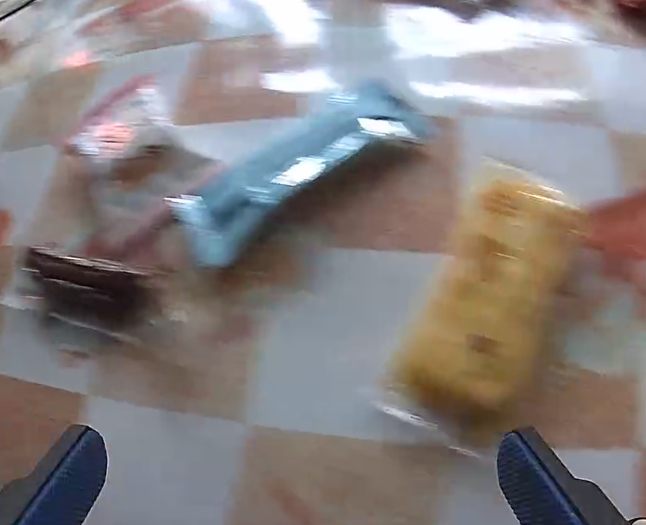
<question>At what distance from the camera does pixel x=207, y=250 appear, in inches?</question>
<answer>6.4 in.</answer>
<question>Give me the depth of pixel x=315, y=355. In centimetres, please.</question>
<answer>15.3 cm.</answer>
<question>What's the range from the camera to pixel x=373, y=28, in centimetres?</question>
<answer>21.7 cm.</answer>
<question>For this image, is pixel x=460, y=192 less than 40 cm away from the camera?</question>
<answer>Yep.</answer>
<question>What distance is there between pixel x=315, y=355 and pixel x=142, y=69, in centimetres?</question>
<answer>18.9 cm.</answer>
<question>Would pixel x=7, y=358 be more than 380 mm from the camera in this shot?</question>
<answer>Nope.</answer>
